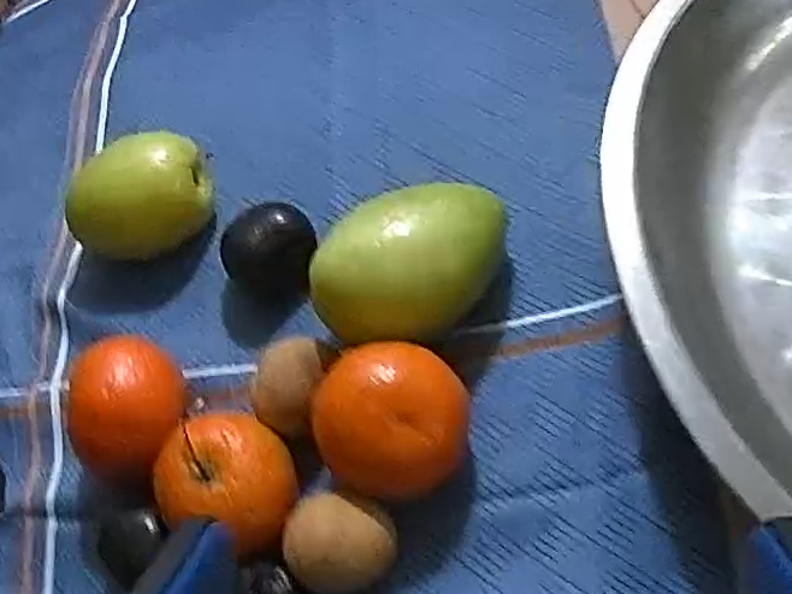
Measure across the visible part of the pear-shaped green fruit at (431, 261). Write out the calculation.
Actual span ≈ 4.7 cm
Edges: (311, 266), (502, 259)
Span in pixels = √((502 − 311)² + (266 − 259)²) = 191 px
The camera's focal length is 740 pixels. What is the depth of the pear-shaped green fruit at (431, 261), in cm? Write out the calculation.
Depth = focal length × actual span ÷ span in pixels = 740 × 4.7 ÷ 191 = 18.2 cm
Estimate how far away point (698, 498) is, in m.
0.164
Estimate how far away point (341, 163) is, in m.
0.221
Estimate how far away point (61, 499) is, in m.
0.191
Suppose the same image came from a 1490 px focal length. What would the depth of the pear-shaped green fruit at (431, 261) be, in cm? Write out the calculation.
Depth = focal length × actual span ÷ span in pixels = 1490 × 4.7 ÷ 191 = 36.7 cm
